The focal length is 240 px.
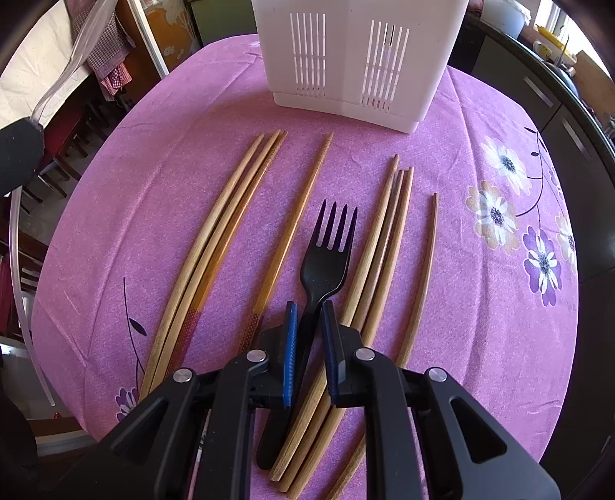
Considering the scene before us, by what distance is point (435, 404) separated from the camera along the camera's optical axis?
5.3cm

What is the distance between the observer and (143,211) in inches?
6.17

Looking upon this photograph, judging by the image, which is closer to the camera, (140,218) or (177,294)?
(177,294)

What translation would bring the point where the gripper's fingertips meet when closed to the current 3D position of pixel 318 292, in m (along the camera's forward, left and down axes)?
(0.001, -0.006, -0.015)

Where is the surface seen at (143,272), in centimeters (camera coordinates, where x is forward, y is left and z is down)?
(14.0, 11.5, 1.4)

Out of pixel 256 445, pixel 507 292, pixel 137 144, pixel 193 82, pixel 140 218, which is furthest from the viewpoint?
pixel 193 82

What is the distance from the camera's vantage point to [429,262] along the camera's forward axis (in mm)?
132

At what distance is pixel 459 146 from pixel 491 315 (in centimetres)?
14.9

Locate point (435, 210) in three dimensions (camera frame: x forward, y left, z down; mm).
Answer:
(144, -90, -30)

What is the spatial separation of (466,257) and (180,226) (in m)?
0.201

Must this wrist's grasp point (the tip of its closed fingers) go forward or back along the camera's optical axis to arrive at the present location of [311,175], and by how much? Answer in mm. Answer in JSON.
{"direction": "forward", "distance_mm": 28}

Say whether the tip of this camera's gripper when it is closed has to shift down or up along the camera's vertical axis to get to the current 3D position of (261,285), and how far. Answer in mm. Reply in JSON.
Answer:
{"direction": "up", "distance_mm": 18}

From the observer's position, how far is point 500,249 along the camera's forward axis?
0.135 meters

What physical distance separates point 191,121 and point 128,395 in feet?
0.812

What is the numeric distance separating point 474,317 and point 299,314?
0.375 feet

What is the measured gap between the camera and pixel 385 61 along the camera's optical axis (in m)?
0.113

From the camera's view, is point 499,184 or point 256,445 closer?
point 256,445

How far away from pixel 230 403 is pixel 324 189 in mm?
135

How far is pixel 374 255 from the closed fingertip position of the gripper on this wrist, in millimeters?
53

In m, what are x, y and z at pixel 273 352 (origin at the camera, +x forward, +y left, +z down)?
(0.084, 0.012, 0.038)

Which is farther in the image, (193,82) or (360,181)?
(193,82)

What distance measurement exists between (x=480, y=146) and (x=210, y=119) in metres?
0.266

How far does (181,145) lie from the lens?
17.8 centimetres

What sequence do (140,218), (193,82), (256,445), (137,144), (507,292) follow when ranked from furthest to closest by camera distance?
1. (193,82)
2. (137,144)
3. (140,218)
4. (507,292)
5. (256,445)

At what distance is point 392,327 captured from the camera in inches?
4.90

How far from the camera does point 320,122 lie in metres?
0.177

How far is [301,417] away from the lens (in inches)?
4.20
